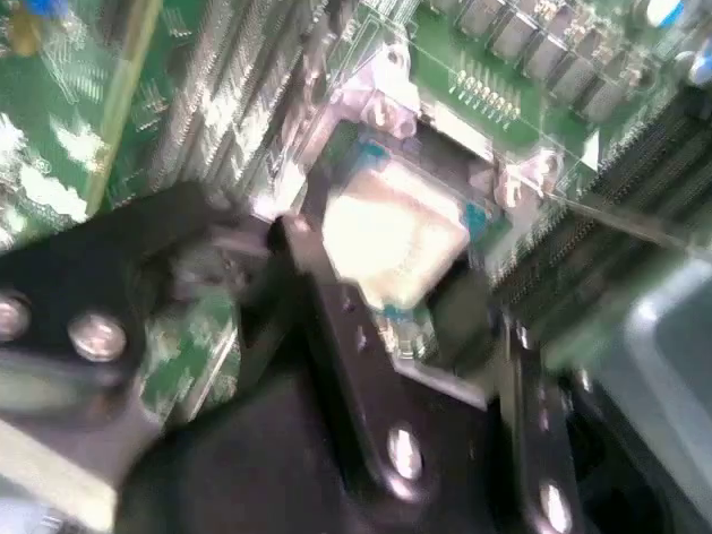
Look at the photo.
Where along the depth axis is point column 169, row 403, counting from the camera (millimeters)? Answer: 210 mm
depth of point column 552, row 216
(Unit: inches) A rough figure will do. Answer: 6 in
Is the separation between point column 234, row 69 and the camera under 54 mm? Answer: nope
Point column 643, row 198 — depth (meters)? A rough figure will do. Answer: 0.14 m
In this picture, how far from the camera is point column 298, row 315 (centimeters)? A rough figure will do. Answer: 9 cm
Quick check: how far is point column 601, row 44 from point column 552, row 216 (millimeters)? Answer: 51 mm
